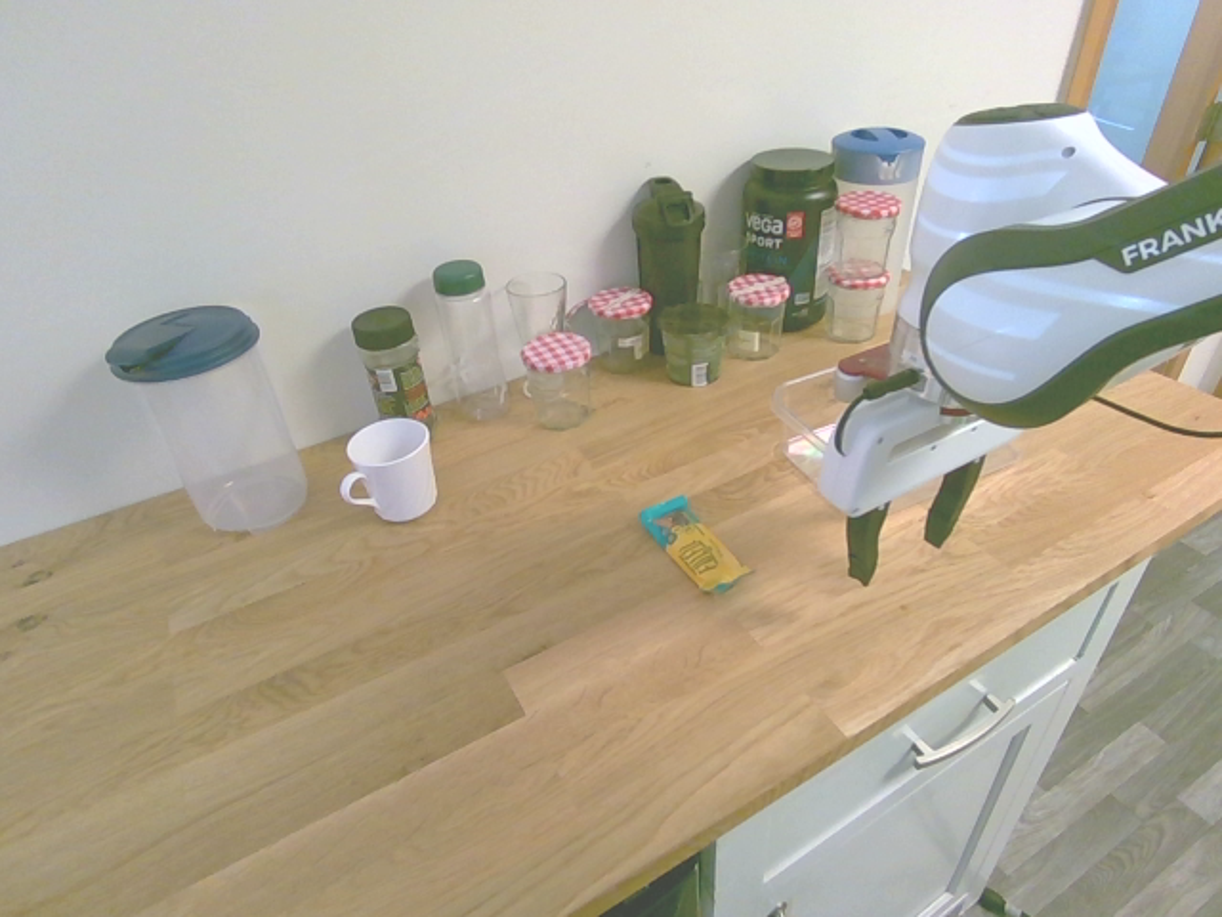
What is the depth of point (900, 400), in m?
0.508
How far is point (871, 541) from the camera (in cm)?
56.9
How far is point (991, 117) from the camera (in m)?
0.421
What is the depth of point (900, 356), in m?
0.509
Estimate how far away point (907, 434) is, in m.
0.508
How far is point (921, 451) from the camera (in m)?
0.527
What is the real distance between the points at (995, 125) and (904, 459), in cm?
21.3
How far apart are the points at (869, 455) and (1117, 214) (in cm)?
21.3
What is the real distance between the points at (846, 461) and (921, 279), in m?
0.125
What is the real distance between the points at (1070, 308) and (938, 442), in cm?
21.4
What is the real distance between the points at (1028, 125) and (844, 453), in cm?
21.4
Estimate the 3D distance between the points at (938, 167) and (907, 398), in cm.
14.7
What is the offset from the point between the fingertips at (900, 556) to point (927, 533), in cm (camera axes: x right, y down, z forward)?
3.1, -1.7, 2.0
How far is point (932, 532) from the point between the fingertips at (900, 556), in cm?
4.1
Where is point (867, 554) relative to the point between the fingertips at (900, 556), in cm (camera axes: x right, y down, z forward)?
-4.3, -0.7, -4.6
